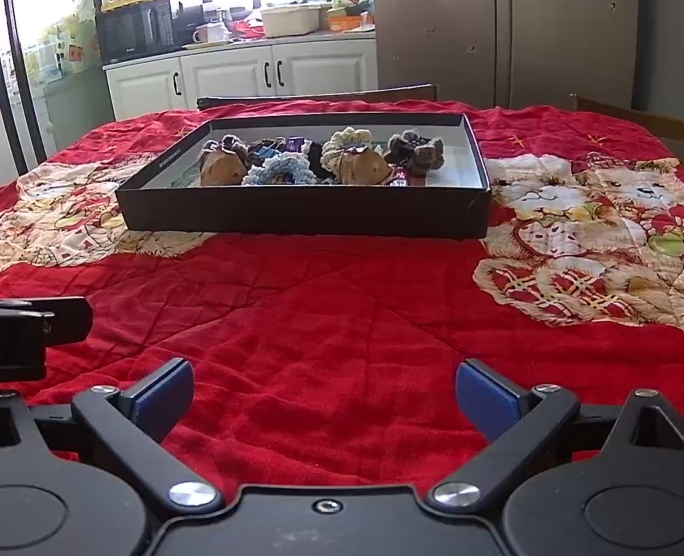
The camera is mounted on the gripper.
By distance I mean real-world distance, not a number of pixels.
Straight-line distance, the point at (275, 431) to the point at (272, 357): 0.05 m.
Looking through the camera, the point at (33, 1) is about 1.44 m away.
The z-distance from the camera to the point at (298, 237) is 0.35 m.
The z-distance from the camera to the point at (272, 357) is 0.25 m.
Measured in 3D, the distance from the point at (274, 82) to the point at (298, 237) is 1.68 m.
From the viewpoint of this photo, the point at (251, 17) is 1.90 m away.
